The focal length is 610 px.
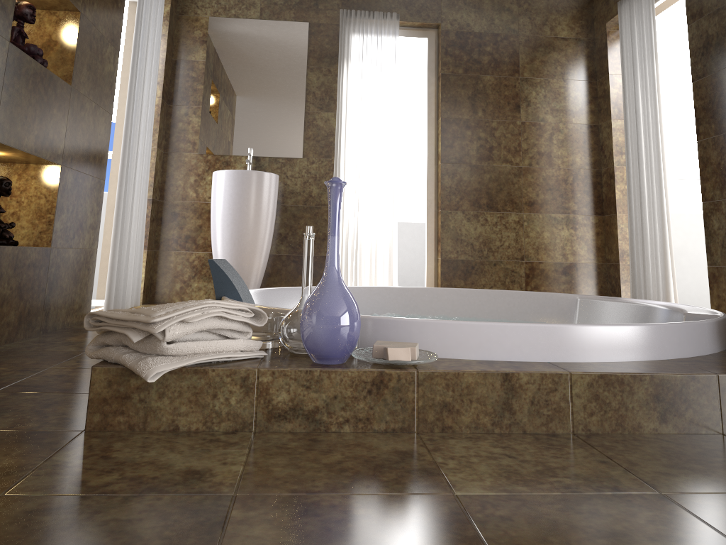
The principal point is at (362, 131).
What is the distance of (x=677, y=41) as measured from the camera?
15.1 feet

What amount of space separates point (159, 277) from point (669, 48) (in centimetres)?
410

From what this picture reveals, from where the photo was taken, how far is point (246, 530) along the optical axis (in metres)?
0.80

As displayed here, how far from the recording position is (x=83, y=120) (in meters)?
2.92

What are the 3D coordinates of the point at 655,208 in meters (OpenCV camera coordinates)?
(1.88, 0.49, 3.94)

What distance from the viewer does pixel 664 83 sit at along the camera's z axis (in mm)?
4583

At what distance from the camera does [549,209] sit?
4673mm

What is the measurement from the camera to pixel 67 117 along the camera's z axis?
2.73 metres

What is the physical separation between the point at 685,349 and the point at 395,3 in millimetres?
3723

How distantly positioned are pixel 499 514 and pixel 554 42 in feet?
14.7

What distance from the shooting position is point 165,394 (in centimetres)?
124

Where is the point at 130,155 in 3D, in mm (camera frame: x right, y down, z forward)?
(-1345, 140, 3537)

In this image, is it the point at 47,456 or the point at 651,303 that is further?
the point at 651,303

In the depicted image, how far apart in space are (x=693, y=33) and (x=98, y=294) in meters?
4.10

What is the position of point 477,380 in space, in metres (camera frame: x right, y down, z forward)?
(0.24, 0.53, 1.30)

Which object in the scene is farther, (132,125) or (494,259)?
(494,259)

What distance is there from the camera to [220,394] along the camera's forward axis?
49.3 inches

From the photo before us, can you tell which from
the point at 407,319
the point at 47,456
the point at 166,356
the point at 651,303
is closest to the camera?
the point at 47,456

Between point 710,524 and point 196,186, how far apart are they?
4.01m

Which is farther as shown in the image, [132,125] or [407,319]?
[132,125]

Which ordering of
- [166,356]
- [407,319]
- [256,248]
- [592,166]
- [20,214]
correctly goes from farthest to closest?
[592,166]
[256,248]
[20,214]
[407,319]
[166,356]

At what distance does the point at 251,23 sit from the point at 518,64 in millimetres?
2134

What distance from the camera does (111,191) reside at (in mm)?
4186
